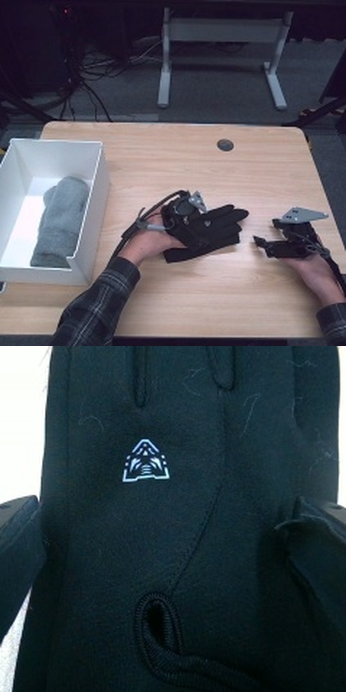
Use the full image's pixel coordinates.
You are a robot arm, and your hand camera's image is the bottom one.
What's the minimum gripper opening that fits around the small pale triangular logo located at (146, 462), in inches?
~0.5 in
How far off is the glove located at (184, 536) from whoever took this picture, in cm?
~9.6 cm
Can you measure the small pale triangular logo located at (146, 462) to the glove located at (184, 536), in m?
~0.028 m
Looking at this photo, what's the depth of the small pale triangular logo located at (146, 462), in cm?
~10.4 cm
